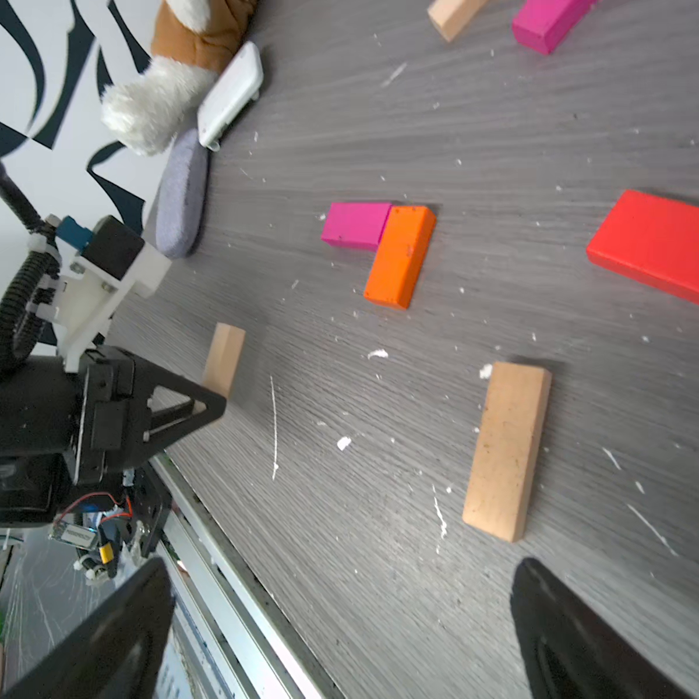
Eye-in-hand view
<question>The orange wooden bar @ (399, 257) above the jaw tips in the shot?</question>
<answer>yes</answer>
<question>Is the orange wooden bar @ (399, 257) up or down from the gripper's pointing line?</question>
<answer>up</answer>
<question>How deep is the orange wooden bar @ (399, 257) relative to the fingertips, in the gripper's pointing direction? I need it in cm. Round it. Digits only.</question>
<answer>18</answer>
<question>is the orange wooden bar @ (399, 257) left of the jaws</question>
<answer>no</answer>
